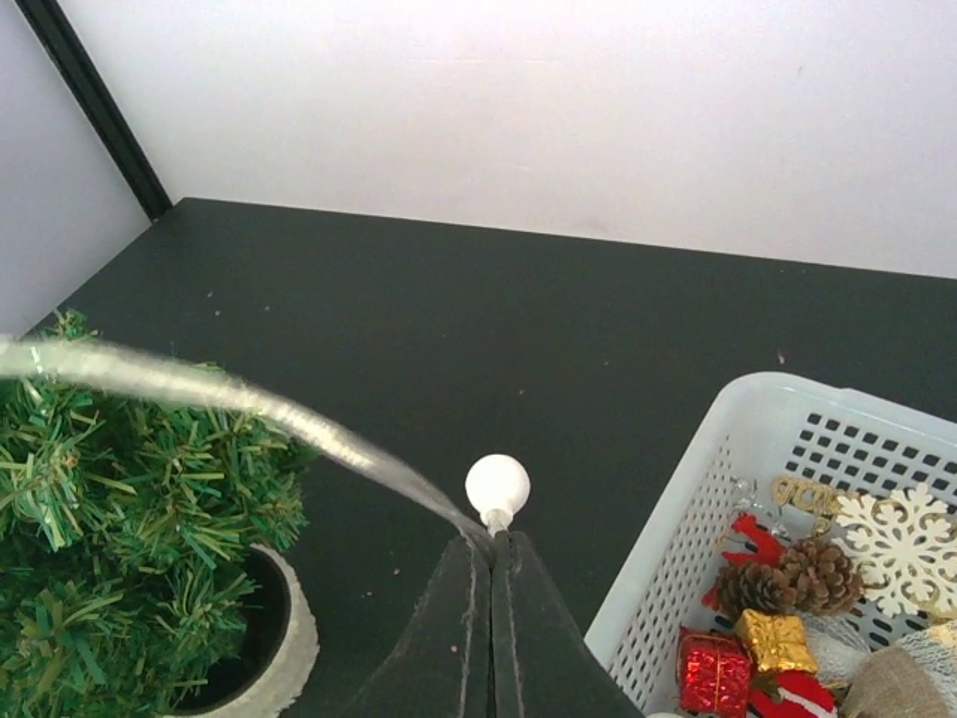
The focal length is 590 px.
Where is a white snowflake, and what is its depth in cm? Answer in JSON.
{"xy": [902, 542], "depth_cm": 34.9}
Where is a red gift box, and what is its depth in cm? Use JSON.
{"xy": [712, 661], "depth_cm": 31.3}
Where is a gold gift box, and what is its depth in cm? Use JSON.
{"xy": [775, 642], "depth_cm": 32.0}
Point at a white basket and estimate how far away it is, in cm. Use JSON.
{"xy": [772, 425], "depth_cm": 37.3}
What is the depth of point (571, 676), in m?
0.05
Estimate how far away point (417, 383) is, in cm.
54.2
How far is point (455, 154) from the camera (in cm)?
63.9
